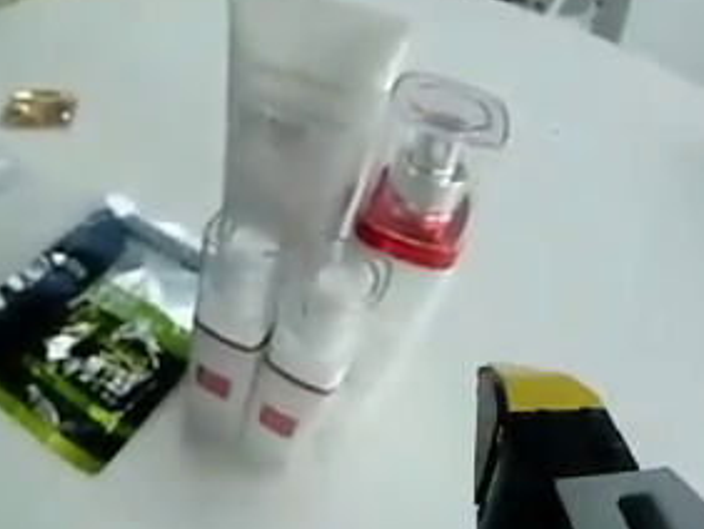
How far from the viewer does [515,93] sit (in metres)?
0.62

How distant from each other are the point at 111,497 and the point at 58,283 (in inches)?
5.22

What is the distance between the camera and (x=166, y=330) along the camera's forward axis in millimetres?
268

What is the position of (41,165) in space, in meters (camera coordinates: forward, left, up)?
(0.332, 0.224, 0.067)

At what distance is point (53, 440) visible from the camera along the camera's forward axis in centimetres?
20.6

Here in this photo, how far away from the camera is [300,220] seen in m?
0.18

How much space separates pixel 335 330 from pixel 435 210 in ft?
0.16

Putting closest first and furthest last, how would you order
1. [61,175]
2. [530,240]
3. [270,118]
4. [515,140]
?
1. [270,118]
2. [61,175]
3. [530,240]
4. [515,140]

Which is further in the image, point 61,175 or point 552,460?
point 61,175

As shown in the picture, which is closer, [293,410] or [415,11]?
[293,410]

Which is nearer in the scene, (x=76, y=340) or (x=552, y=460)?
(x=552, y=460)

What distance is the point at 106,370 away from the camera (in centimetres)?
24.0

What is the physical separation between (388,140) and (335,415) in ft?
0.49

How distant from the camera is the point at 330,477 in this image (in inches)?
9.35

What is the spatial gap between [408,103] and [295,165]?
0.04 meters

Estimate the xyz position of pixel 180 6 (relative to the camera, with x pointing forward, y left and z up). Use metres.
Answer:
(0.625, 0.220, 0.348)

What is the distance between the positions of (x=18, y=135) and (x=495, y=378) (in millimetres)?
397

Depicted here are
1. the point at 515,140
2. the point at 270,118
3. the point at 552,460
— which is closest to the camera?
the point at 552,460

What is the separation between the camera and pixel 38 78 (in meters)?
0.42

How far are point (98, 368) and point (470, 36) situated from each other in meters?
0.72

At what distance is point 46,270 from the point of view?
270 millimetres

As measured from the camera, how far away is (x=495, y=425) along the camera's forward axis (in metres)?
0.10

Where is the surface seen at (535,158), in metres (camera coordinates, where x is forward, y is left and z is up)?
(0.507, -0.189, 0.094)
